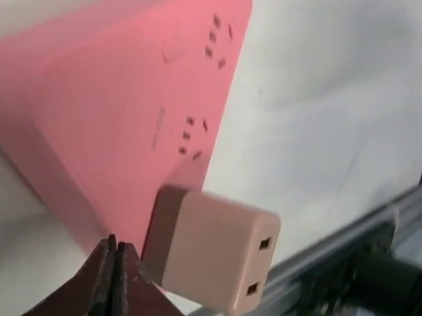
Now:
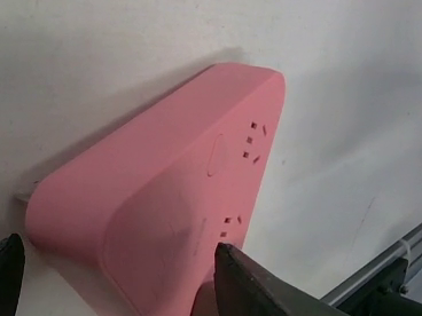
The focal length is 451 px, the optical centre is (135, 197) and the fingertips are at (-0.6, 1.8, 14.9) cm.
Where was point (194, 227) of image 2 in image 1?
[150, 113]
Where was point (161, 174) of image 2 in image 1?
[105, 39]
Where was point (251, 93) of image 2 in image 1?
out of view
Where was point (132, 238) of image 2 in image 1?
[74, 98]
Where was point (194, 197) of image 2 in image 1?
[149, 77]
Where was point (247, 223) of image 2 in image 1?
[214, 134]
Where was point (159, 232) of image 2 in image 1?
[107, 104]
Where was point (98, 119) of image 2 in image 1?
[53, 7]
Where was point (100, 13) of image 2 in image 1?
out of view
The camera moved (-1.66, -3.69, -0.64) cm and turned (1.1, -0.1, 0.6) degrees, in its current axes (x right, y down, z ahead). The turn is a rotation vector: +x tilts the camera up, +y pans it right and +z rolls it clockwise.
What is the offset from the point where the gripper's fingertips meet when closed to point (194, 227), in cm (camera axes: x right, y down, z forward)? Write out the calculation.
Same point in image 1: (150, 113)
Lens distortion: small
With the camera's turn undone = (150, 113) rotated by (-1.1, 0.1, -0.6) degrees = (150, 122)
Parallax in y = 122 - 227 = -105 px
Pixels from centre = 122 - 197 = -75 px
Depth = (focal length · move down - pixels from centre · move ahead) / parallax = (451 · (-3.69) - (-75) · (-0.64)) / (-105) = (-1664.19 - 48) / (-105) = -1712.19 / (-105) = 16.3 cm
Right of the camera = (x - centre x) · depth / focal length = (194 - 135) · 16.3 / 451 = 2.1 cm
Down from the camera = (y - centre y) · depth / focal length = (227 - 197) · 16.3 / 451 = 1.1 cm
Offset = (right, down, depth) - fingertips = (2.1, 1.1, 16.3) - (-0.6, 1.8, 14.9) = (2.7, -0.7, 1.4) cm
Between the fingers? maybe
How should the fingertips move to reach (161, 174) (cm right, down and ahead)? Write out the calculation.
Same point in image 1: (105, 39)
Lens distortion: small
With the camera's turn undone = (105, 39) rotated by (-1.1, 0.1, -0.6) degrees = (104, 49)
Parallax in y = 49 - 174 = -125 px
Pixels from centre = 49 - 197 = -148 px
Depth = (focal length · move down - pixels from centre · move ahead) / parallax = (451 · (-3.69) - (-148) · (-0.64)) / (-125) = (-1664.19 - 94.72) / (-125) = -1758.91 / (-125) = 14.1 cm
Right of the camera = (x - centre x) · depth / focal length = (161 - 135) · 14.1 / 451 = 0.8 cm
Down from the camera = (y - centre y) · depth / focal length = (174 - 197) · 14.1 / 451 = -0.7 cm
Offset = (right, down, depth) - fingertips = (0.8, -0.7, 14.1) - (-0.6, 1.8, 14.9) = (1.4, -2.5, -0.8) cm
Between the fingers? no
